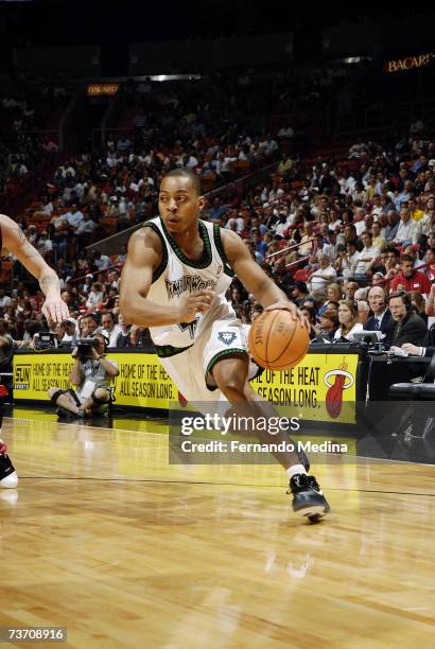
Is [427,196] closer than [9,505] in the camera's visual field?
No

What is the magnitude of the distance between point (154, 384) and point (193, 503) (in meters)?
6.54

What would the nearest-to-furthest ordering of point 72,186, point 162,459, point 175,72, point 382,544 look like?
point 382,544 < point 162,459 < point 72,186 < point 175,72

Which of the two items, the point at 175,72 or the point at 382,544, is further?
the point at 175,72

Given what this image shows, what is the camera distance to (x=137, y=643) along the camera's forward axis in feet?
8.14

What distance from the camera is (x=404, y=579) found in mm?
3256

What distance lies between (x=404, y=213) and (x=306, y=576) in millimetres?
9952

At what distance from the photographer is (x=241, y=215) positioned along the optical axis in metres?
18.0

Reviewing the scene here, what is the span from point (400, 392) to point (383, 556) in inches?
164

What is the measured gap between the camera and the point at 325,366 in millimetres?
9109

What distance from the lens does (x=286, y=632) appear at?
8.52ft

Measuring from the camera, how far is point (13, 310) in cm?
1780

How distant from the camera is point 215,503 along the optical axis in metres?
5.07

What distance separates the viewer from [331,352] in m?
9.09

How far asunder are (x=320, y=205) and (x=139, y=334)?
4.54m

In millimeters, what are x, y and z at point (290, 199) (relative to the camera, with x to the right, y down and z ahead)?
(1415, -2427, 17719)

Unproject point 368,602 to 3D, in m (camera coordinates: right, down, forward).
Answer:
(0.49, 0.90, 2.94)

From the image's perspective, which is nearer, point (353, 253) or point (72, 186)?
point (353, 253)

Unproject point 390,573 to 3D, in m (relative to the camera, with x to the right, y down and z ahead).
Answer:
(0.64, 0.92, 3.36)

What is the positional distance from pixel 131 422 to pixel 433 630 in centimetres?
872

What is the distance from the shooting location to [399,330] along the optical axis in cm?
877

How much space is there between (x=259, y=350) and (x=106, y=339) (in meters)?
8.08

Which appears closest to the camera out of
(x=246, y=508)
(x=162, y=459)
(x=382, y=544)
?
(x=382, y=544)
